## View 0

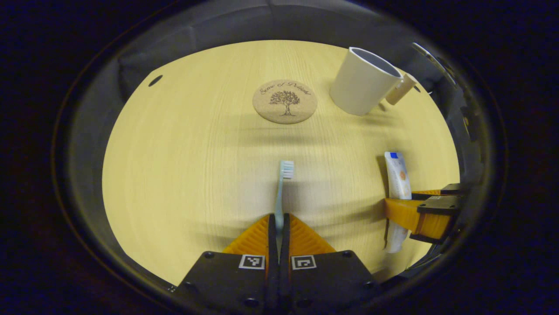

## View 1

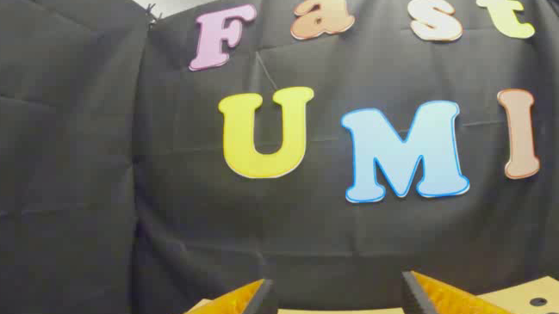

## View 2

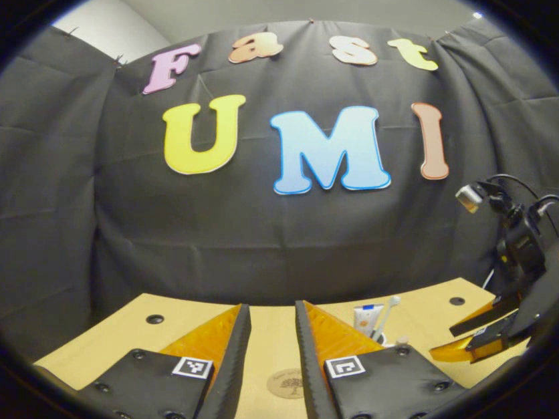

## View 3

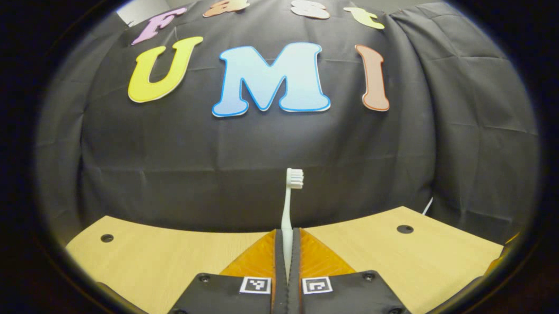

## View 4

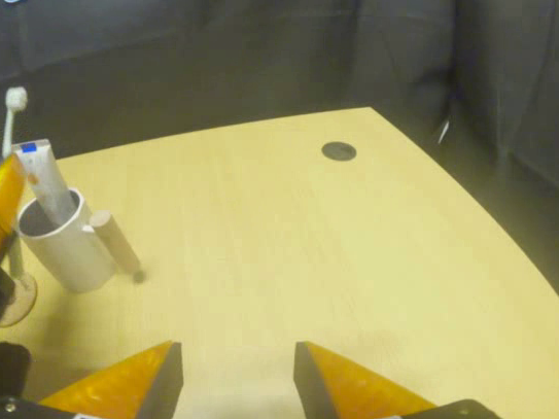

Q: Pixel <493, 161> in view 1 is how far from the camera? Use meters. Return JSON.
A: {"answer_m": 0.529}
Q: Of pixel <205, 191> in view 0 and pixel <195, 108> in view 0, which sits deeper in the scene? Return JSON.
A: {"answer": "pixel <195, 108> in view 0"}
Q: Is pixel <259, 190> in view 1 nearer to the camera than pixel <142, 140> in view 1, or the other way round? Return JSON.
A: {"answer": "pixel <259, 190> in view 1"}
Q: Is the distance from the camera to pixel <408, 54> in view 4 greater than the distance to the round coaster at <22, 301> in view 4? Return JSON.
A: {"answer": true}
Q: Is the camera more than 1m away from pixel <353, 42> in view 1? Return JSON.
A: {"answer": false}
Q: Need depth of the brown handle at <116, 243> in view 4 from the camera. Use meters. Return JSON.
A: {"answer_m": 0.241}
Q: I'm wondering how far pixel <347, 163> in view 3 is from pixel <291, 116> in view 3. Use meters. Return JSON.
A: {"answer_m": 0.295}
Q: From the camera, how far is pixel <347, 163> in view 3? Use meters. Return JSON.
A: {"answer_m": 0.617}
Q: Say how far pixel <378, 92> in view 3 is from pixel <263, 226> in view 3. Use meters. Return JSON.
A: {"answer_m": 0.789}
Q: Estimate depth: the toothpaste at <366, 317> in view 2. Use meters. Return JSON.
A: {"answer_m": 0.302}
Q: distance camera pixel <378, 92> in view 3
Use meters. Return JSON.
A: {"answer_m": 0.590}
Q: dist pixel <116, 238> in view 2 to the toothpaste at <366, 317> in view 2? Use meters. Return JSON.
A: {"answer_m": 1.025}
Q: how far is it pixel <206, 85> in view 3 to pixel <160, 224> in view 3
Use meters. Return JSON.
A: {"answer_m": 0.670}
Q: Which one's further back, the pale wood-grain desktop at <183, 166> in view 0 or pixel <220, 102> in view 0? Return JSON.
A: {"answer": "pixel <220, 102> in view 0"}
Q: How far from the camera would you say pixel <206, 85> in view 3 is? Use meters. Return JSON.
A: {"answer_m": 0.535}
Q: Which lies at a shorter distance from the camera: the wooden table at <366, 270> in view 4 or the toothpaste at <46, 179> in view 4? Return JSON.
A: {"answer": "toothpaste"}
